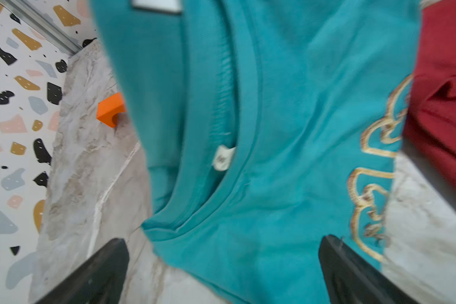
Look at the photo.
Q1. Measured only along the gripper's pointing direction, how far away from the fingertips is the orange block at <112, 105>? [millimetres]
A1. Around 209 mm.

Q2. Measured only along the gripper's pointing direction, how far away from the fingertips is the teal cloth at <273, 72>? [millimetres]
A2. Around 56 mm.

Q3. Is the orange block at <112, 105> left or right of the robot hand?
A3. Left.

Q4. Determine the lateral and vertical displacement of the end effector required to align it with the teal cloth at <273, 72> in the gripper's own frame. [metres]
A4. 0.029 m to the right, 0.065 m up.

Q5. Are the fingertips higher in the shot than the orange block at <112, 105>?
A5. No.

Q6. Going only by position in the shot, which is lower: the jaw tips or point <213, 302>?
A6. Point <213, 302>.

